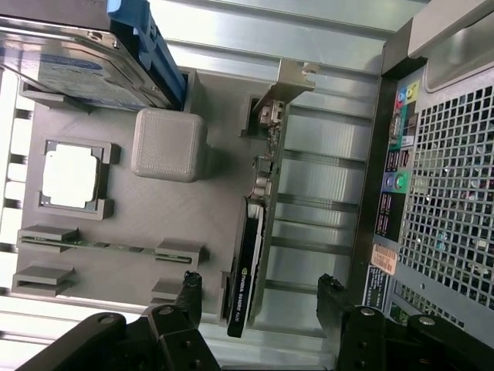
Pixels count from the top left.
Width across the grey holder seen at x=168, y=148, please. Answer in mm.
30
